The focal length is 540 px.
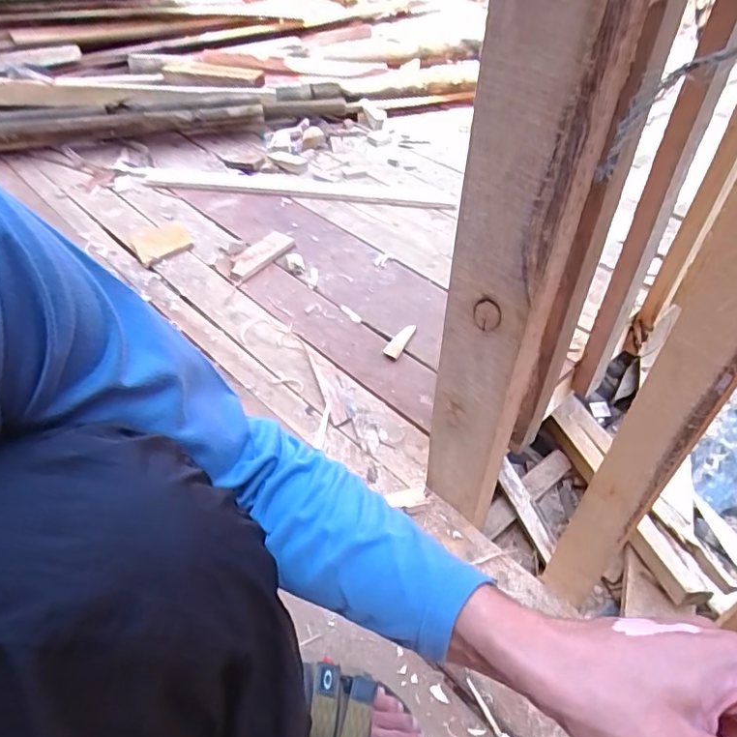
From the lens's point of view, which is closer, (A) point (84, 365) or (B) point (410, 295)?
(A) point (84, 365)

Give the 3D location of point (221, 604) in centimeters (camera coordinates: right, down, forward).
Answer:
(-6.0, 9.7, 21.7)

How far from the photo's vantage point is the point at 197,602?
20.8 centimetres

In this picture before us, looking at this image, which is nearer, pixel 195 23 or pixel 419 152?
pixel 419 152

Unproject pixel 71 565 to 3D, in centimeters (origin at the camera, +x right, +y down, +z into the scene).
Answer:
(-10.0, 6.7, 18.4)

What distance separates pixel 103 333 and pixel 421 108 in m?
1.746

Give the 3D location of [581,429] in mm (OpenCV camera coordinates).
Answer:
(480, 139, 1182)

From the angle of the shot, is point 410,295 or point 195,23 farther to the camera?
point 195,23

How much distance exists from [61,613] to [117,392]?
0.112 metres

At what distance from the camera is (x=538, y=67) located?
365mm

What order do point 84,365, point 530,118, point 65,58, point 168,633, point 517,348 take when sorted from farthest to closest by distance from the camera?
point 65,58 → point 517,348 → point 530,118 → point 84,365 → point 168,633

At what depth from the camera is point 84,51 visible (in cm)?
207.8

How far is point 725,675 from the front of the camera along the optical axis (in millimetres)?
214

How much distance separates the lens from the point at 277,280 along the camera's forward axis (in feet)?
3.803

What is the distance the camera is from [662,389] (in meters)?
0.409

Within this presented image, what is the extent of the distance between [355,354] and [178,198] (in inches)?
31.00

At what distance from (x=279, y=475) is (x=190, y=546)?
14.3 cm

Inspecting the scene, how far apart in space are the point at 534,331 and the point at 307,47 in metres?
2.270

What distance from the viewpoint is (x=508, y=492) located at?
3.567ft

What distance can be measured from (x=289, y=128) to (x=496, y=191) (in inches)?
57.66

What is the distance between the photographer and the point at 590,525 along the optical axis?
20.93 inches

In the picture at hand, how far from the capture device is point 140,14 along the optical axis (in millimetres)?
2150

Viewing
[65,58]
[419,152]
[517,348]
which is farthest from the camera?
[65,58]
